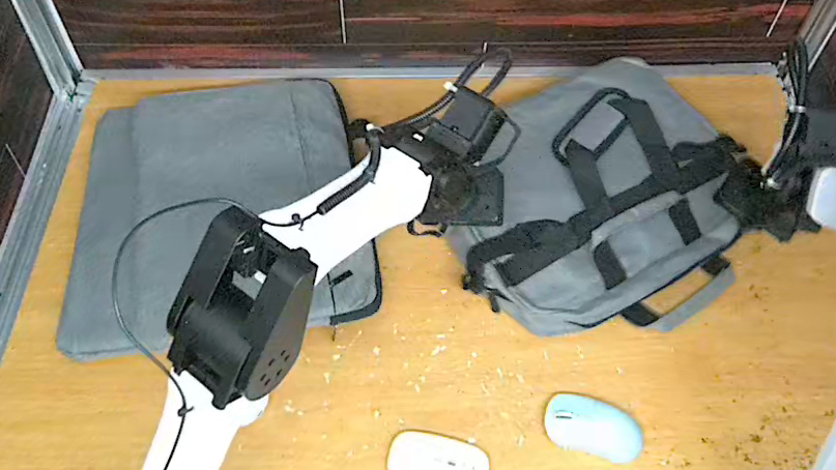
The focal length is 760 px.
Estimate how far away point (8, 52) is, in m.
1.115
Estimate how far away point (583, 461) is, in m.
0.843
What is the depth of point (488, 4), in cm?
113.4
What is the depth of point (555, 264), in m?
0.943
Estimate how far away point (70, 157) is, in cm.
111.1
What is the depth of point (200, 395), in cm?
58.9
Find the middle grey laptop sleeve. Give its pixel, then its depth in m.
(233, 141), 1.043 m
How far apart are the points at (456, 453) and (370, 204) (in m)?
0.367
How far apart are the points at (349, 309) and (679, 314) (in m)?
0.411
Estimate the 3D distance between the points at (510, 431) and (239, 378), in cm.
41.7
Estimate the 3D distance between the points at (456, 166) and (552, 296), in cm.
28.1
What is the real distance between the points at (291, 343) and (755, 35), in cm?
96.5
